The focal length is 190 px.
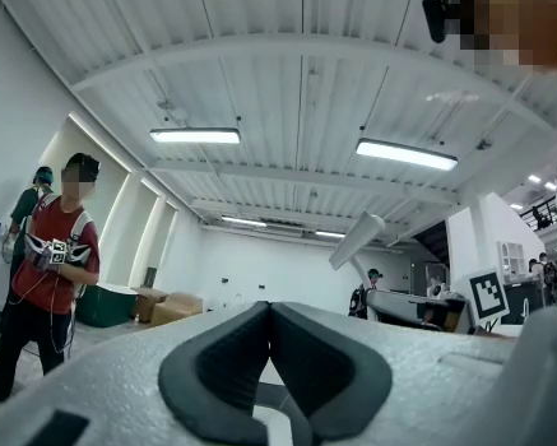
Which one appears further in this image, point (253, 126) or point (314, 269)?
point (314, 269)

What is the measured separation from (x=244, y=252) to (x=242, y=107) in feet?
11.794

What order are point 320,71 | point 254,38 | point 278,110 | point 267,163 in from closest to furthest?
point 254,38
point 320,71
point 278,110
point 267,163

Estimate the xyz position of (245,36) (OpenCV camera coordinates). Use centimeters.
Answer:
(-24.1, -143.7, 108.2)

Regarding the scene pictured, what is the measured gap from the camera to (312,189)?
3390mm

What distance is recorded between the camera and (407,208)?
11.420ft

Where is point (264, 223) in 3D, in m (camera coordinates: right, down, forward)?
(-0.340, 0.016, 4.659)

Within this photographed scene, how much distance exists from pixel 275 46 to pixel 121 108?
7.676ft

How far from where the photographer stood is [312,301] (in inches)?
184.81

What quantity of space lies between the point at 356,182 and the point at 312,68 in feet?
6.120

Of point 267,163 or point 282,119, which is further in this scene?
point 267,163

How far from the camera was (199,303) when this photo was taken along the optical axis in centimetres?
333.6

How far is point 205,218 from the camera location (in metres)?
4.761

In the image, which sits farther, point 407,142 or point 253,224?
point 253,224

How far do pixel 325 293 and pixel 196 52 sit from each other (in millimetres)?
5153

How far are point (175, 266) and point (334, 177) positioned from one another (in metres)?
4.190

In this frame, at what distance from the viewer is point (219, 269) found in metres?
4.641

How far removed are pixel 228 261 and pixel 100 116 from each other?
3.983 metres

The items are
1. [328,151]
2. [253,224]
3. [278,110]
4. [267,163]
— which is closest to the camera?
[278,110]

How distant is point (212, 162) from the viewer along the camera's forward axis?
2.975 metres

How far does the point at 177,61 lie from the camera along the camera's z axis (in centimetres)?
117.2

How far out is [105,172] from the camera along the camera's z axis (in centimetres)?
239.1

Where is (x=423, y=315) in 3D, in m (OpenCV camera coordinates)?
(0.158, 0.103, 0.174)
